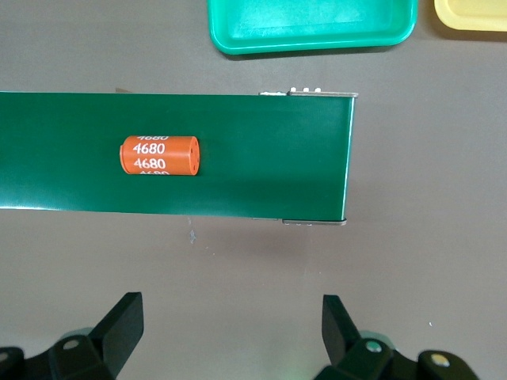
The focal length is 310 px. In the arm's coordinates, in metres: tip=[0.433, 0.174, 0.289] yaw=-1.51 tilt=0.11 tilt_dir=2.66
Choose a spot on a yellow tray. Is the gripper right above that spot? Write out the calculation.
Yellow tray: pixel (465, 15)
Going straight down, the gripper lands at: (255, 201)
Offset right in the image ≈ 0.255 m
Offset up in the image ≈ 0.222 m
Image right, in the arm's axes = (cos(yaw), sin(yaw)) = (cos(-1.51), sin(-1.51)) = (0.061, -0.998)
Image up, in the arm's axes = (-sin(yaw), cos(yaw)) = (0.998, 0.061)
Move = offset right * image right + offset up * image up = 0.255 * (0.061, -0.998) + 0.222 * (0.998, 0.061) = (0.237, -0.241) m
Goal = tip + move = (0.433, 0.174) + (0.237, -0.241) = (0.670, -0.067) m
Distance to move = sqrt(0.237^2 + (-0.241)^2) = 0.338 m
Lined up (within 0.02 m)? 0.338 >= 0.02, so no
